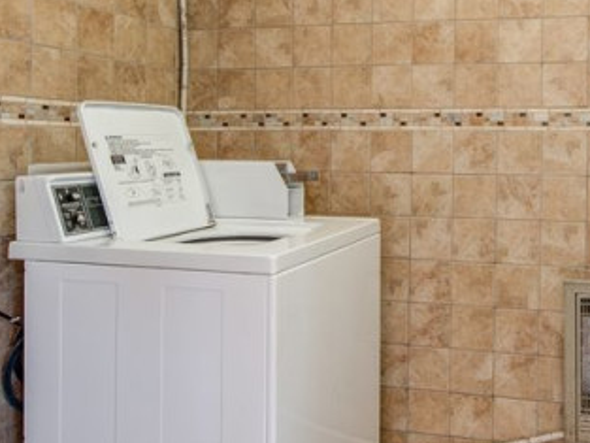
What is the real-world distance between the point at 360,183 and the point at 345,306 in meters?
0.63

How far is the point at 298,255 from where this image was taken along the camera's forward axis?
69.4 inches

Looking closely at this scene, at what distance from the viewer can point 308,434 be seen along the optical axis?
73.2 inches

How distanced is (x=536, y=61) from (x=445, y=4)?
370 mm

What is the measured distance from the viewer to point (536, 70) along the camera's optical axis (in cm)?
229

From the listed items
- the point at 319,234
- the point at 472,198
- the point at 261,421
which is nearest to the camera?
the point at 261,421

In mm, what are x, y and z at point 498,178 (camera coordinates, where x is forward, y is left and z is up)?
(2369, -698, 149)

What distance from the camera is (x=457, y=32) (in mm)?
2378

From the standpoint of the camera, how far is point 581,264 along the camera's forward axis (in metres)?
2.29

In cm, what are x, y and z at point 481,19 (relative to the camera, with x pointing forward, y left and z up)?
(234, -64, 69)

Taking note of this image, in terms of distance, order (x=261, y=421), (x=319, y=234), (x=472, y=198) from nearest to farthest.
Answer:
(x=261, y=421), (x=319, y=234), (x=472, y=198)

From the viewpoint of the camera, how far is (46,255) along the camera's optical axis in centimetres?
188

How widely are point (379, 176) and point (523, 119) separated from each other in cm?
54

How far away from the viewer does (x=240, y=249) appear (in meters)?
1.75

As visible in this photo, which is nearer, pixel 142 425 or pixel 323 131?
pixel 142 425

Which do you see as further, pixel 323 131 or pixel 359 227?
pixel 323 131

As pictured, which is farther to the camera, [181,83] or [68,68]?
[181,83]

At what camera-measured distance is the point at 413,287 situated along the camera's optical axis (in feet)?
8.26

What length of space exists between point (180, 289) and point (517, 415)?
1328 mm

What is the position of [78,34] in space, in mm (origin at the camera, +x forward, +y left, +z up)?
(2285, 648, 580)

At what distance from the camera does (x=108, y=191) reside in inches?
77.6

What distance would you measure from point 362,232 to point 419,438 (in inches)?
33.6

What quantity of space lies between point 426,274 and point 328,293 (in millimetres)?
658
